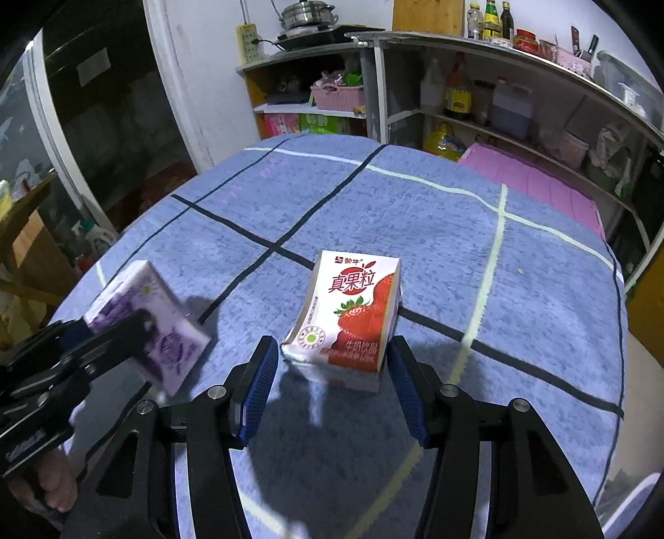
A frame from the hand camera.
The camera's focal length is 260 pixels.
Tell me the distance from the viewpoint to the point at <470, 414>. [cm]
6.1 cm.
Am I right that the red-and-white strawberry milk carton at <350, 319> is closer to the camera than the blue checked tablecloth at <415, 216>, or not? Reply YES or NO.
YES.
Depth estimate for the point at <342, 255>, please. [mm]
152 mm.
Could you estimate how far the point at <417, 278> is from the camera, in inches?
6.9 in.
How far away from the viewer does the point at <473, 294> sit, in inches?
6.2 in.
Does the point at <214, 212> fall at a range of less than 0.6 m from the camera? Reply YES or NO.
YES.
